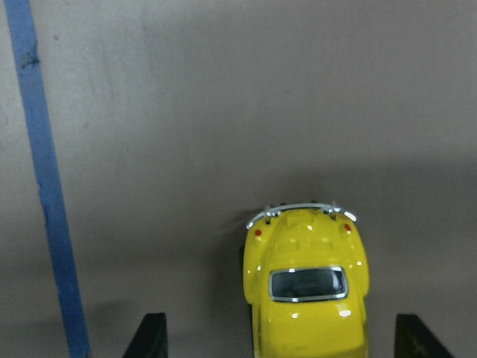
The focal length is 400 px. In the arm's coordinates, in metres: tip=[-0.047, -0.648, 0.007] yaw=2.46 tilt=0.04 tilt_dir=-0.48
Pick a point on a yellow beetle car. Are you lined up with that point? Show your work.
Yellow beetle car: pixel (305, 263)
Going straight down, the gripper lands at: (277, 327)
Gap right in the image ≈ 0.009 m
Gap up in the image ≈ 0.032 m
Image right, in the arm's axes = (cos(yaw), sin(yaw)) = (cos(2.46), sin(2.46)) = (-0.777, 0.630)
Image up, in the arm's axes = (-sin(yaw), cos(yaw)) = (-0.630, -0.777)
Move = gap right · image right + gap up · image up = 0.009 · (-0.777, 0.630) + 0.032 · (-0.630, -0.777) = (-0.027, -0.019) m
New position = tip + move = (-0.047, -0.648) + (-0.027, -0.019) = (-0.074, -0.667) m
Distance to move = √((-0.027)² + (-0.019)²) = 0.033 m
Lined up (within 0.02 m)? 0.033 ≥ 0.02, so no
